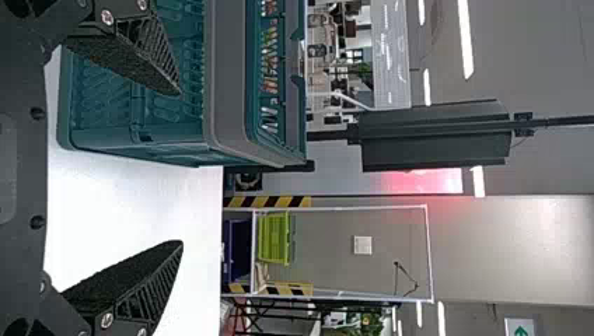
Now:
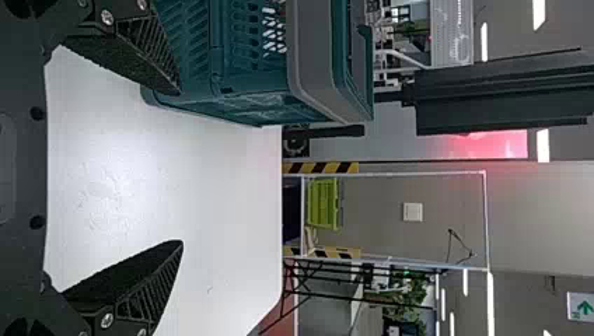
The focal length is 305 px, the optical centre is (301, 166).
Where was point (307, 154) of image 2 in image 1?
[260, 188]
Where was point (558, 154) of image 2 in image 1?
[492, 190]
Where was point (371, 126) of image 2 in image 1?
[320, 163]
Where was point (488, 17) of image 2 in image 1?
[429, 64]
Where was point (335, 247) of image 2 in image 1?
[287, 283]
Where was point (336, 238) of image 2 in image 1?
[288, 274]
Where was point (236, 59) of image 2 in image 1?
[156, 110]
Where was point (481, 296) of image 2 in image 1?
[434, 326]
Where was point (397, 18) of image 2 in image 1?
[351, 60]
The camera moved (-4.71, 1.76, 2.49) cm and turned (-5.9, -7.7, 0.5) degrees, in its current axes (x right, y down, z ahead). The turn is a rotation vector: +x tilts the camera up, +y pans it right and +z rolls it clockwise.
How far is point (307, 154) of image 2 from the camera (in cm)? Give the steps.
In image 1: (260, 188)
Lens distortion: small
Without the rotation = (260, 188) rotated by (5.9, 7.7, -0.5) degrees = (301, 157)
Shift in x = 301 − 307 = -6 px, too small to triangulate
Depth by eye ≈ 240.8 cm
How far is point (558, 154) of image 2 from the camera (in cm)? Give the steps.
In image 1: (492, 190)
Lens distortion: small
Without the rotation = (492, 190) rotated by (5.9, 7.7, -0.5) degrees = (554, 157)
Shift in x = 554 − 558 = -4 px, too small to triangulate
Depth by eye ≈ 272.0 cm
